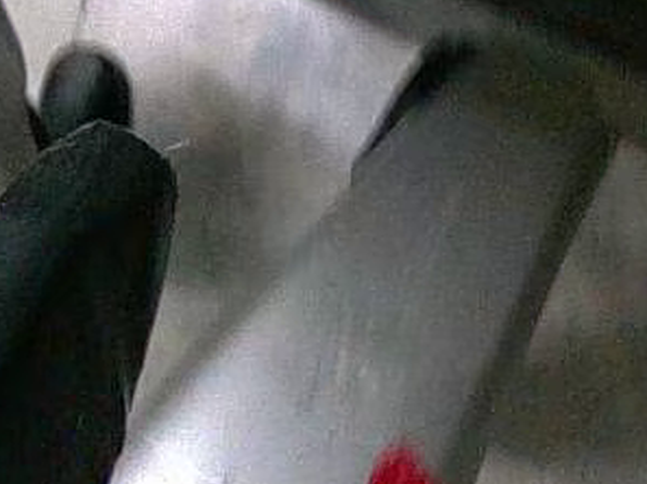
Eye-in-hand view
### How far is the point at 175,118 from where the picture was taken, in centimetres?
~67.8 cm

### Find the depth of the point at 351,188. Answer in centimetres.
~21.3 cm

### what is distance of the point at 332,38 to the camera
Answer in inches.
~25.5 in

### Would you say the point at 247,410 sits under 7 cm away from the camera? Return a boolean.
false

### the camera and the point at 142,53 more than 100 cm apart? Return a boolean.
false

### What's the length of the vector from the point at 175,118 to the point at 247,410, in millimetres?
~533 mm

